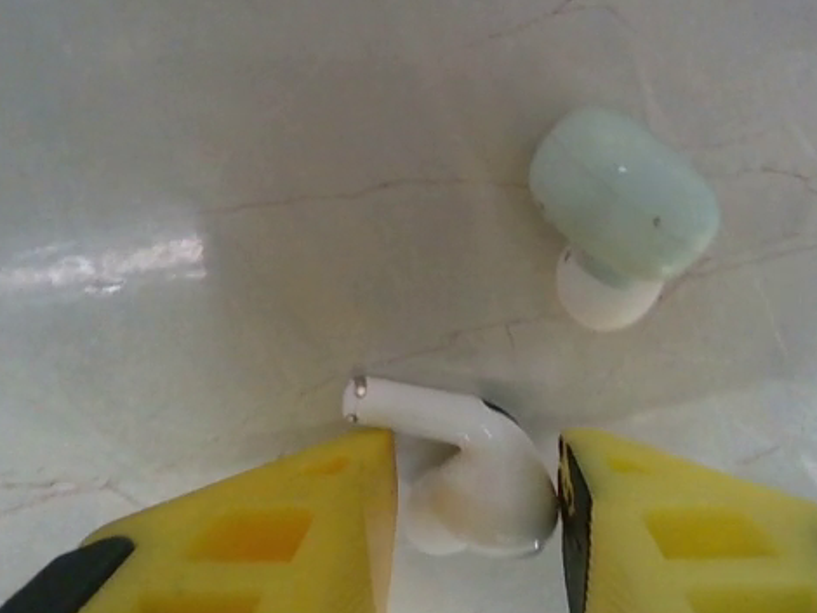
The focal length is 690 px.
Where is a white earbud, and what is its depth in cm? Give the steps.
Position in the image: (478, 487)
Opposite edges: (418, 386), (507, 556)
Size in pixels = sqrt((507 - 418)**2 + (556 - 386)**2) = 192 px
Physical size ~ 2.7 cm
Distance from the camera = focal length * physical size / size in pixels = 690 * 2.7 / 192 = 9.7 cm
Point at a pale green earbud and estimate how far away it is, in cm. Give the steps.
Position in the image: (623, 205)
Opposite edges: (536, 151), (670, 278)
Size in pixels = sqrt((670 - 536)**2 + (278 - 151)**2) = 185 px
Physical size ~ 2.0 cm
Distance from the camera = focal length * physical size / size in pixels = 690 * 2.0 / 185 = 7.5 cm
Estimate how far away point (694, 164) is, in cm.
8.2
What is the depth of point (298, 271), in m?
0.082
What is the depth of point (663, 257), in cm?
7.4
